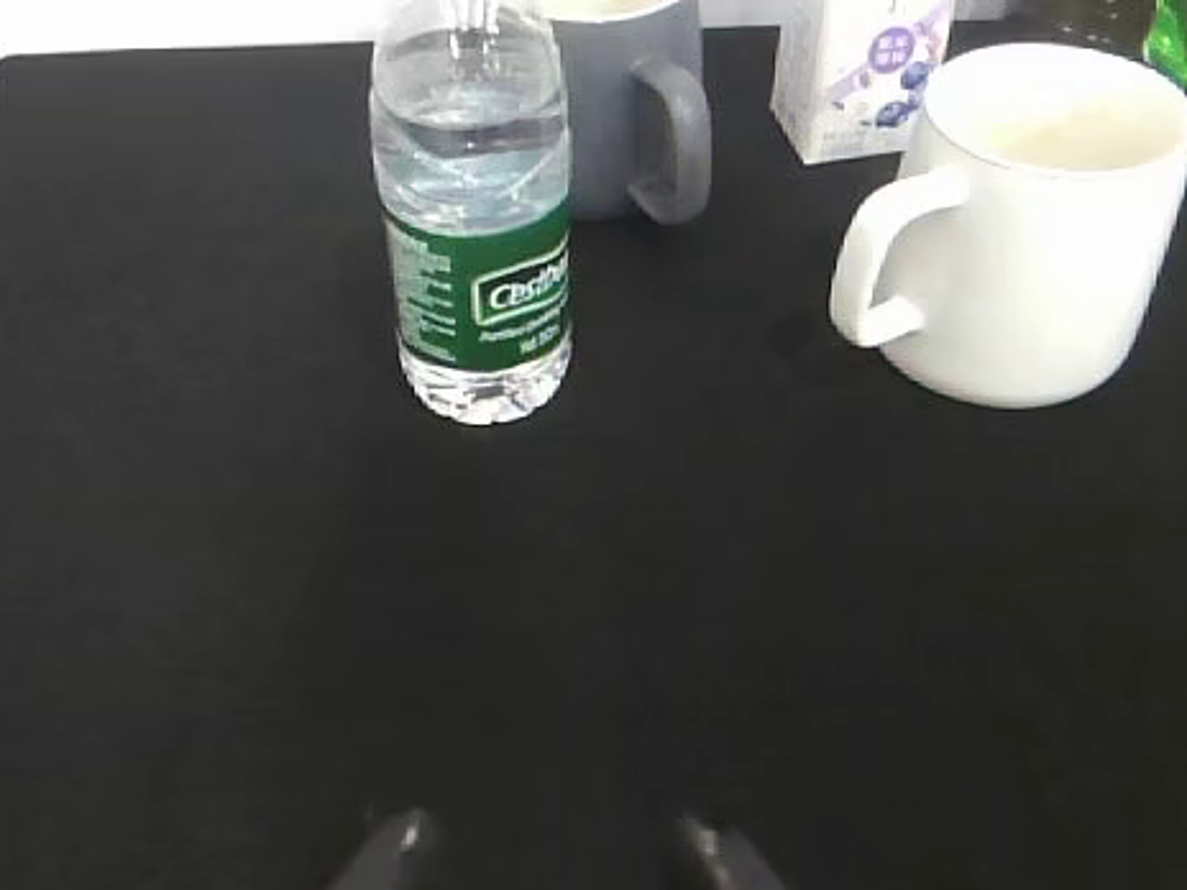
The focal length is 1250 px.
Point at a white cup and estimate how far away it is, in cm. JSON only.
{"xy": [998, 269], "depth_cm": 39.3}
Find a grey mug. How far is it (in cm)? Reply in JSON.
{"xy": [640, 121], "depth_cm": 46.7}
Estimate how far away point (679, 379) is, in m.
0.435
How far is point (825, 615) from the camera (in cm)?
36.1
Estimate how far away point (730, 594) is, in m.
0.367
